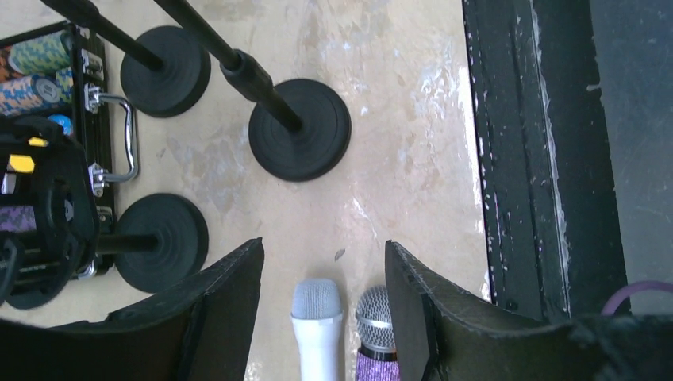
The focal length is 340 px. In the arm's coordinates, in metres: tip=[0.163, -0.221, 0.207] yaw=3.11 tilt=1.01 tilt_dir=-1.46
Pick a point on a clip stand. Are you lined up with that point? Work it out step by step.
Clip stand: pixel (164, 75)
Spot straight below the gripper: (374, 248)
Gap right in the picture ≈ -0.232 m
Gap up in the picture ≈ 0.193 m
Picture right, in the arm's axes = (cos(yaw), sin(yaw)) = (cos(3.11), sin(3.11)) = (-1.000, 0.032)
Picture up, in the arm's axes = (-sin(yaw), cos(yaw)) = (-0.032, -1.000)
Move = gap right * picture right + gap up * picture up = -0.232 * (-1.000, 0.032) + 0.193 * (-0.032, -1.000) = (0.226, -0.200) m
Goal = tip + move = (0.163, -0.221) + (0.226, -0.200) = (0.389, -0.421) m
Length of the move = sqrt(0.226^2 + (-0.200)^2) = 0.302 m
Lined up (within 0.02 m)? 0.302 >= 0.02, so no
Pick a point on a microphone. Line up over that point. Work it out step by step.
Microphone: pixel (316, 315)
Spot straight below the gripper: (374, 248)
Gap right in the picture ≈ -0.045 m
Gap up in the picture ≈ -0.057 m
Picture right, in the arm's axes = (cos(yaw), sin(yaw)) = (cos(3.11), sin(3.11)) = (-1.000, 0.032)
Picture up, in the arm's axes = (-sin(yaw), cos(yaw)) = (-0.032, -1.000)
Move = gap right * picture right + gap up * picture up = -0.045 * (-1.000, 0.032) + (-0.057) * (-0.032, -1.000) = (0.047, 0.056) m
Goal = tip + move = (0.163, -0.221) + (0.047, 0.056) = (0.210, -0.165) m
Length of the move = sqrt(0.047^2 + 0.056^2) = 0.073 m
Lined up before moving (within 0.02 m)? 0.073 >= 0.02, so no
